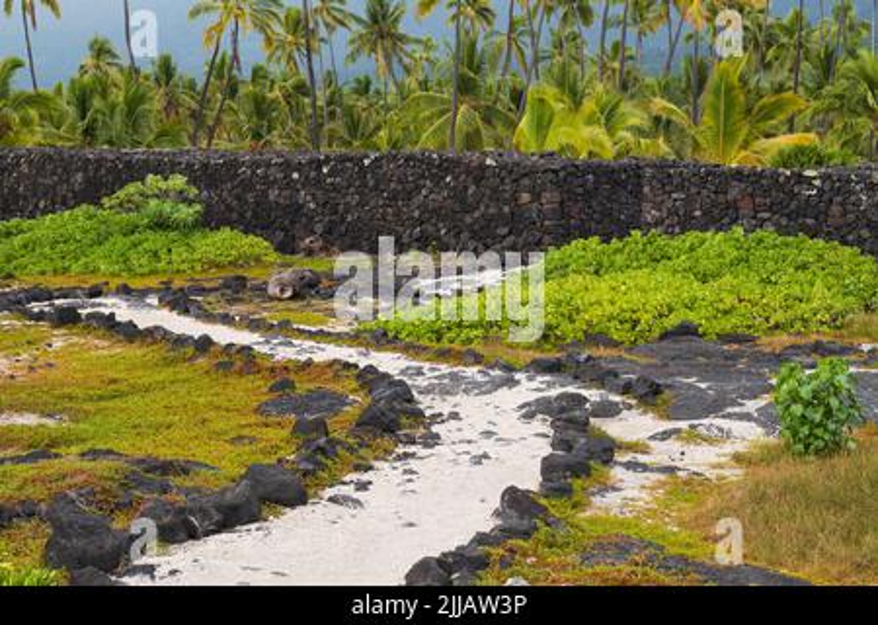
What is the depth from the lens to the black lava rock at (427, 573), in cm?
729.3
